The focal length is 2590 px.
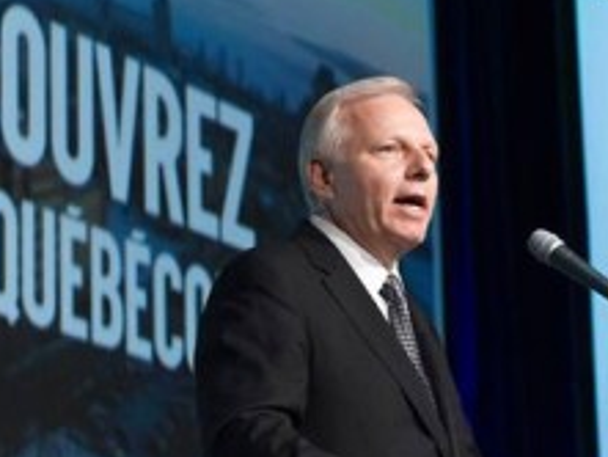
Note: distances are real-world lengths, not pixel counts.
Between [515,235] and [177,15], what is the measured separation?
1.34 m

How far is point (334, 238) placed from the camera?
2.88 meters

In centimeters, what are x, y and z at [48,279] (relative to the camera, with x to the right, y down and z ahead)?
(-39, 8, 392)

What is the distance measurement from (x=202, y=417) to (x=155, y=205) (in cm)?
154

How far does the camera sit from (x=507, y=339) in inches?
209

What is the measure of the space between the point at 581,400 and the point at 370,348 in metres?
2.60

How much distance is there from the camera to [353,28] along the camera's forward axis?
4823mm

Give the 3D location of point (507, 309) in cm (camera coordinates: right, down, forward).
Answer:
(42, 17, 532)

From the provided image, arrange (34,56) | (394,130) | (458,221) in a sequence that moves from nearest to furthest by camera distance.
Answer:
(394,130)
(34,56)
(458,221)

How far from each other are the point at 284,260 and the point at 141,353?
4.57 feet

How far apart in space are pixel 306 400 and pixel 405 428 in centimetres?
12

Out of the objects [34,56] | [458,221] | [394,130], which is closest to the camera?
[394,130]

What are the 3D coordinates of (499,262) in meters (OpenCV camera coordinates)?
(0.41, 0.07, 5.36)

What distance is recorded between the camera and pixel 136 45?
4185 mm

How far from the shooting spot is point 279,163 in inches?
178

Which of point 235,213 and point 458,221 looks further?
point 458,221

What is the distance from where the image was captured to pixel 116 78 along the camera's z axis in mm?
4128

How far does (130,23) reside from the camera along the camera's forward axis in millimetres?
4181

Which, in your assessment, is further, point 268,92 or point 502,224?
point 502,224

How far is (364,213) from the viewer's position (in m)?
2.86

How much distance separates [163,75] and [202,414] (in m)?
1.63

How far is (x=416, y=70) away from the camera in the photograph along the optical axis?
16.5 feet
